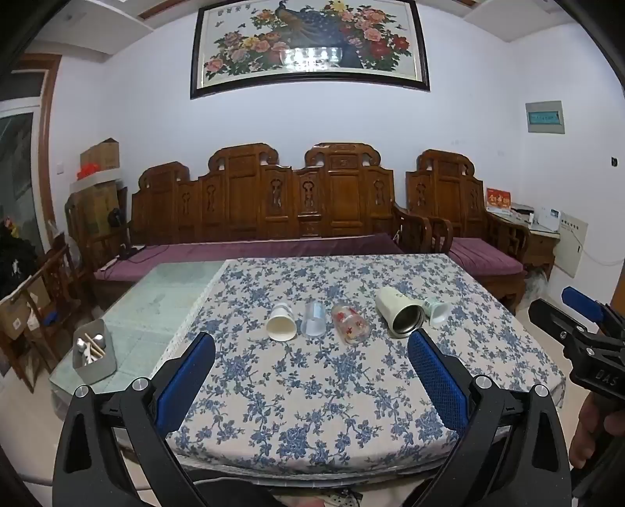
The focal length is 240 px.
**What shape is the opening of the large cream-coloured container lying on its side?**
The opening is round.

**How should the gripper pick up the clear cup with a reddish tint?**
Grip it gently around its sides so that it doesn't get crushed.

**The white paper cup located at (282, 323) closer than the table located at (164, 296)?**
yes

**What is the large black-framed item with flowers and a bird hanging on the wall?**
A framed picture

